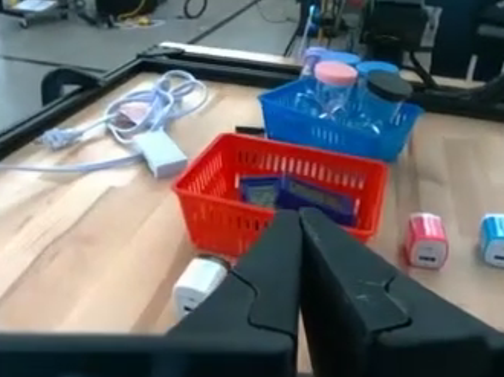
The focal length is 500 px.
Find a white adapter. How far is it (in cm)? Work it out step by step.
Pixel: (206, 272)
Opposite edges: (174, 304), (219, 259)
Size in the image = sqrt((219 - 174)^2 + (304 - 259)^2) = 64 px
Physical size ≈ 4.2 cm
Distance from the camera = focal length * physical size / size in the image = 500 * 4.2 / 64 = 32.8 cm
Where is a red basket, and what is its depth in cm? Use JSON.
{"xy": [226, 222], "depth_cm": 36.6}
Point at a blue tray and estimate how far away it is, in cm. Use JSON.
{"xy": [295, 127], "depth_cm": 53.2}
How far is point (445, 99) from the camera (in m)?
0.696
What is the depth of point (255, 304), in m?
0.064
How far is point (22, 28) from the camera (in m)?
4.249
